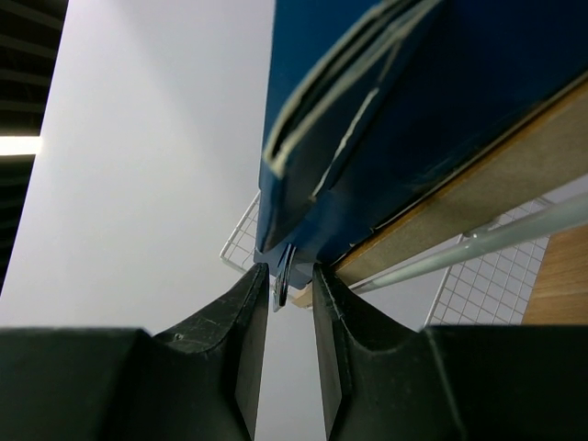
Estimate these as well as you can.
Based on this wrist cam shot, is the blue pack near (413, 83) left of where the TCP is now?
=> no
